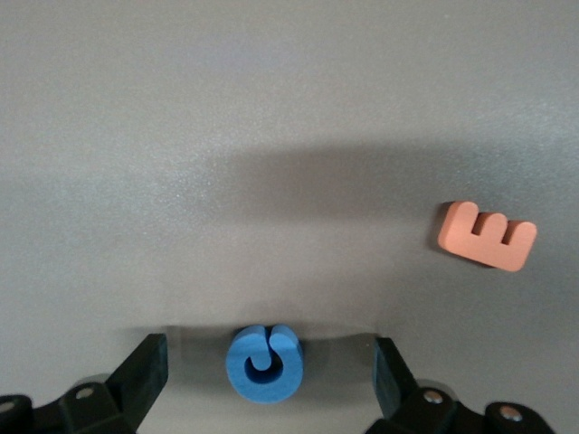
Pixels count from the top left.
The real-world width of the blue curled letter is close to 0.032 m.
